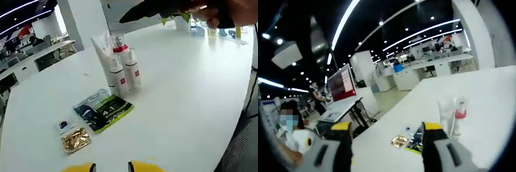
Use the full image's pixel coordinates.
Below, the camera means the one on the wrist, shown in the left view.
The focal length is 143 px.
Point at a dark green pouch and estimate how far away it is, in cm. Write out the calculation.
Pixel: (104, 110)
Endpoints: (84, 121), (119, 97)
Size in the image = sqrt((119 - 84)**2 + (121 - 97)**2) = 42 px
Physical size ~ 11.5 cm
Depth = focal length * physical size / size in the image = 143 * 11.5 / 42 = 39.2 cm
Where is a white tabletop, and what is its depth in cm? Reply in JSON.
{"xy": [185, 109], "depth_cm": 29.5}
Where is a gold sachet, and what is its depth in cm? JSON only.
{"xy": [75, 139], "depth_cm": 31.2}
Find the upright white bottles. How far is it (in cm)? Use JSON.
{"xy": [122, 79], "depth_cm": 37.4}
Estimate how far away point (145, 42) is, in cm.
85.8
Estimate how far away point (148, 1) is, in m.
0.189
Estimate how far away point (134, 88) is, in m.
0.408
